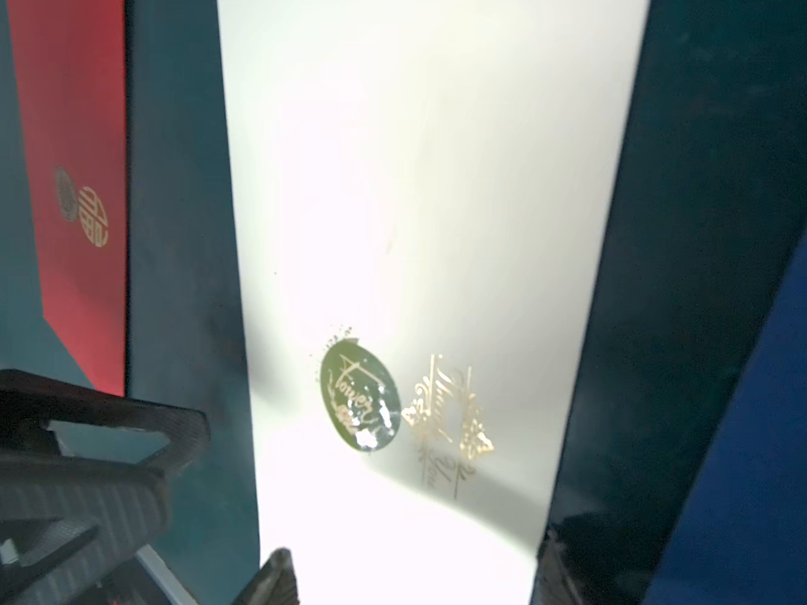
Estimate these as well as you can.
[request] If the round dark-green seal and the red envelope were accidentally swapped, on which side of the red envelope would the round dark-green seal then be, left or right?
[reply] left
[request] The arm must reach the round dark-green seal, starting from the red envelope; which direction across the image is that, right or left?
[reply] right
